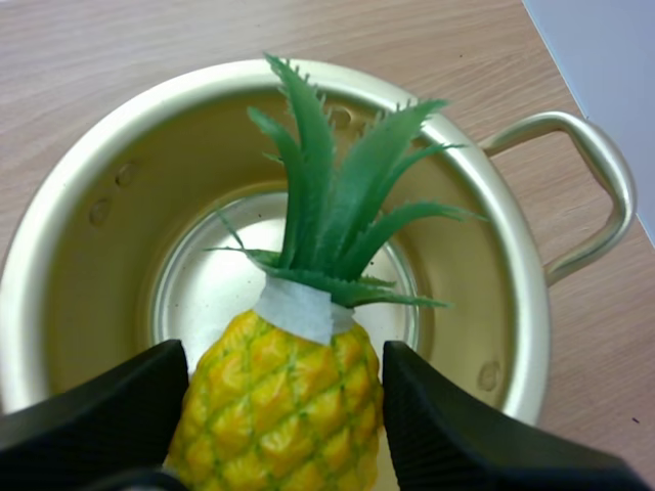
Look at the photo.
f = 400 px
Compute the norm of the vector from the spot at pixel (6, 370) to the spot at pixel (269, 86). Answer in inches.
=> Looks like 4.6 inches.
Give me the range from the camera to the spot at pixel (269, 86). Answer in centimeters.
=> 13.8 centimeters or so.
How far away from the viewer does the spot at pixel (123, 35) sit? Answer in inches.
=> Approximately 8.4 inches.
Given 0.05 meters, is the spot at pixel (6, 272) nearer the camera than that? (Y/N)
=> N.
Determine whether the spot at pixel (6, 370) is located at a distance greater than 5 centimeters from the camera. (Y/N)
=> Y.
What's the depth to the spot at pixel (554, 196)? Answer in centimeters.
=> About 22.0 centimeters from the camera.
